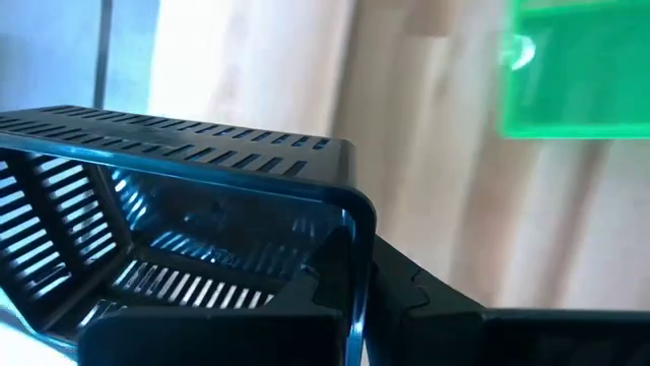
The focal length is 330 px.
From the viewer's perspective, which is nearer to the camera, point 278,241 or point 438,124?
point 278,241

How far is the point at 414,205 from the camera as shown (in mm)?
299

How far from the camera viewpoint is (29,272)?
14.5 centimetres

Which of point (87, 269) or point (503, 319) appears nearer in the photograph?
point (503, 319)

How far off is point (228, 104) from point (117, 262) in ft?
0.623

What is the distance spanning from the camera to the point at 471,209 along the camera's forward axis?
282 millimetres

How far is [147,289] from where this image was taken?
0.546 feet

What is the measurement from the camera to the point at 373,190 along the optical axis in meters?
0.311

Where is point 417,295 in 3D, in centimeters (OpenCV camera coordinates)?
(1.7, 2.1, 6.3)

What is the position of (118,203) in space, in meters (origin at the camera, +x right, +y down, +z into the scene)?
(-0.112, 0.010, 0.174)

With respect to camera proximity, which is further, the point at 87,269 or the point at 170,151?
the point at 87,269

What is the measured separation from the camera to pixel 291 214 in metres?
0.154

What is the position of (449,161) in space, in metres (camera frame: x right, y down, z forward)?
(0.106, -0.021, 0.286)

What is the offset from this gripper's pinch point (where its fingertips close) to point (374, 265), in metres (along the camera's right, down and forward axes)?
(0.001, 0.000, -0.032)

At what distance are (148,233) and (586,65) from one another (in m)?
0.326

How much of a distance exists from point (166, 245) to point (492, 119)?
0.259 m

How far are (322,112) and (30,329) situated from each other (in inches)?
9.42

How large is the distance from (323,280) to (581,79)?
285mm

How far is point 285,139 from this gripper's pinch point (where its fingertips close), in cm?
4.5

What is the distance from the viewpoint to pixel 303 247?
0.160m

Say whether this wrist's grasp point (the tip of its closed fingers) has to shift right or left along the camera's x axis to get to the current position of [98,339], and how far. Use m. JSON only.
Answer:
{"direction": "left", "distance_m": 0.034}

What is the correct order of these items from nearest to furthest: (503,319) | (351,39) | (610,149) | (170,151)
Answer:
(503,319) → (170,151) → (610,149) → (351,39)

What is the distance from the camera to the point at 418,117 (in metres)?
0.292

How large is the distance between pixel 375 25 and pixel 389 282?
286mm

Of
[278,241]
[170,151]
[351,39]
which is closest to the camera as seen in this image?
[170,151]

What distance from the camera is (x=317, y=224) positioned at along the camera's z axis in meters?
0.152

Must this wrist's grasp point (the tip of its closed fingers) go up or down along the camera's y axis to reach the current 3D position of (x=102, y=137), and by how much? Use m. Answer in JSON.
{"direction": "up", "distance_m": 0.034}
